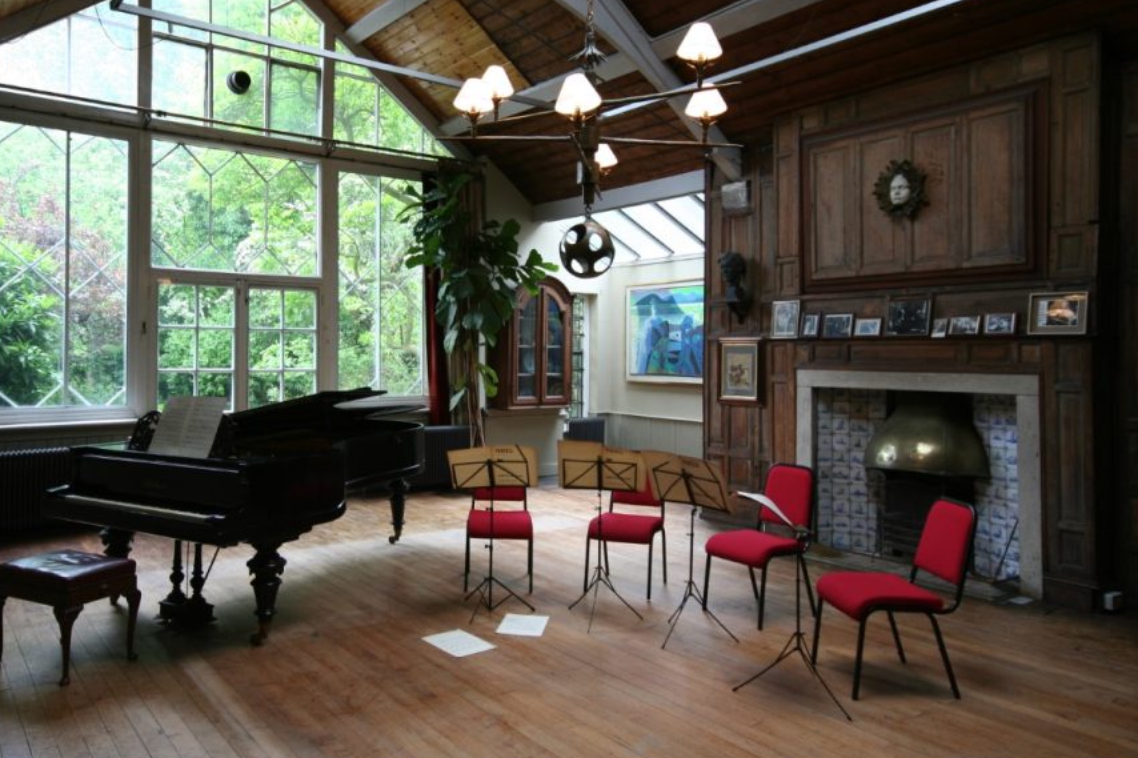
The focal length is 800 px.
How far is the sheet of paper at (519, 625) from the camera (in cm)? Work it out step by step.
Edges: (499, 624), (546, 626)
Physical size ≈ 26.3 cm
Apparent size = √((546 - 499)² + (626 - 624)²) = 47 px
Distance = focal length · physical size / apparent size = 800 · 26.3 / 47 = 447.7 cm
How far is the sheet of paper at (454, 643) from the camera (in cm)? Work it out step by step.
Edges: (422, 638), (494, 646)
Physical size ≈ 37.5 cm
Apparent size = √((494 - 422)² + (646 - 638)²) = 72 px
Distance = focal length · physical size / apparent size = 800 · 37.5 / 72 = 416.7 cm
